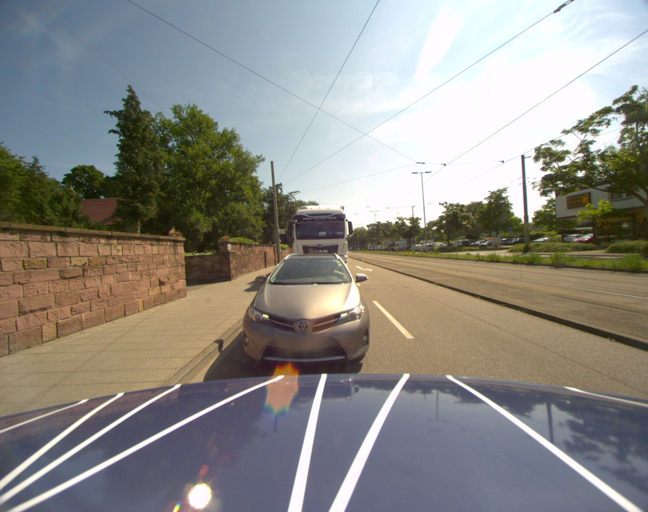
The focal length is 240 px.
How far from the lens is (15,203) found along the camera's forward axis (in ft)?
86.1

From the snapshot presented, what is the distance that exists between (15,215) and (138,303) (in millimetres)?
33540

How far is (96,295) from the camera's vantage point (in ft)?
16.4

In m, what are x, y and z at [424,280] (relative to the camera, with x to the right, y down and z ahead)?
(4.66, 1.11, 11.31)

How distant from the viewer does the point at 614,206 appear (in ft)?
78.1

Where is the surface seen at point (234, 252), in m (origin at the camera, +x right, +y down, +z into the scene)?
(-4.97, -0.20, 13.50)

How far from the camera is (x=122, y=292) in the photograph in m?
5.63

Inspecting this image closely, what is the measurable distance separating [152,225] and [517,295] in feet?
107

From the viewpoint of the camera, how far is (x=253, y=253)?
17.1 meters

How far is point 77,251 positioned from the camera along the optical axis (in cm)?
466

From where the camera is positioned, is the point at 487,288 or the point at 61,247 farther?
the point at 487,288

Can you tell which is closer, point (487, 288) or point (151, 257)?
point (151, 257)

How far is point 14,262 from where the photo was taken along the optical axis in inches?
146

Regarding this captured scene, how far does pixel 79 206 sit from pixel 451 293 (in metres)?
28.6

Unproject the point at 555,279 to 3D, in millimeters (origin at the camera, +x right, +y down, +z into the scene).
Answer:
(9046, 900, 9494)

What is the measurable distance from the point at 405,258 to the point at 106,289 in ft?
91.8

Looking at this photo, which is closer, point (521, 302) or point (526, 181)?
point (521, 302)

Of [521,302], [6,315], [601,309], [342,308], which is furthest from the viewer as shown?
[521,302]

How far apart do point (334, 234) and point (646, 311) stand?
30.5 ft

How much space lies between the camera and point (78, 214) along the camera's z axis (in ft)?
66.3

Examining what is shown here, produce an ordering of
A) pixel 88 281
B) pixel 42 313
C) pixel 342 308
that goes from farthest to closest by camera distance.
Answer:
pixel 88 281 → pixel 42 313 → pixel 342 308

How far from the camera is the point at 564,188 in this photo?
20.4m

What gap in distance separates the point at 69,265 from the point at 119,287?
1.17m
